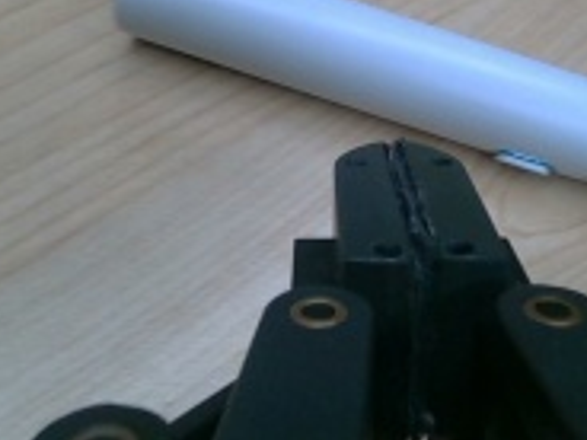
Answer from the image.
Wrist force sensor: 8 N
### How far back from the lens is pixel (164, 84)? No need to be exact. Write numbers in words.
seventeen centimetres

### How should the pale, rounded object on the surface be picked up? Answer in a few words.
Grip gently across its narrow width.

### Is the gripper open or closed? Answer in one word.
Closed

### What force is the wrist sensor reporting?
The wrist sensor is reporting 8 N.

### Compute the depth of the spot at pixel (409, 74) in camera coordinates. No need to be exact. Write numbers in words.
sixteen centimetres

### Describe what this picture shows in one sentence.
A black two-fingered gripper is held over a light wood-grain surface, with a smooth, pale bluish-white rounded object lying beyond it.

### Report the point-to-point distance between pixel (464, 371) and the spot at pixel (409, 74). No need to be exact. Write numbers in words.
ten centimetres

### Which one is more in the foreground, pixel (400, 30) or pixel (464, 371)?
pixel (464, 371)

